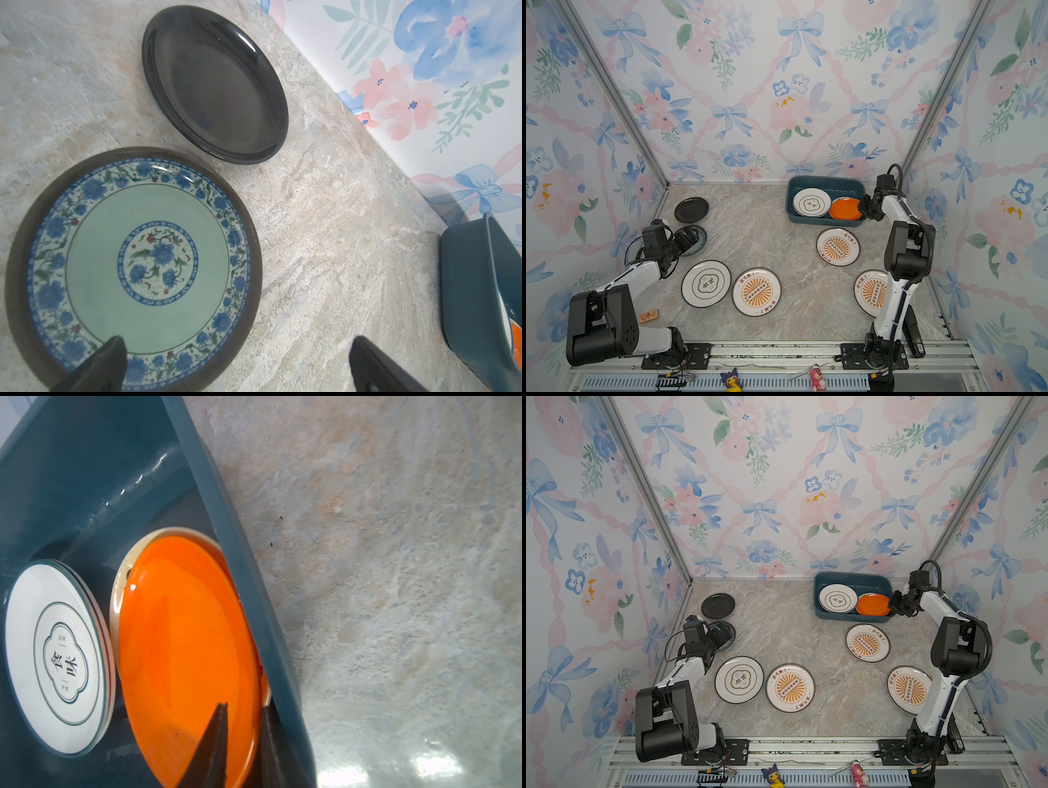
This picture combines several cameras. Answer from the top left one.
- fingertip-to-black plate at (216, 83) lateral offset: left by 21 millimetres
- L/R offset from the gripper to the teal-patterned plate at (148, 259): left by 63 millimetres
- Image-frame vertical shift to point the fingers at the black plate at (216, 83): up
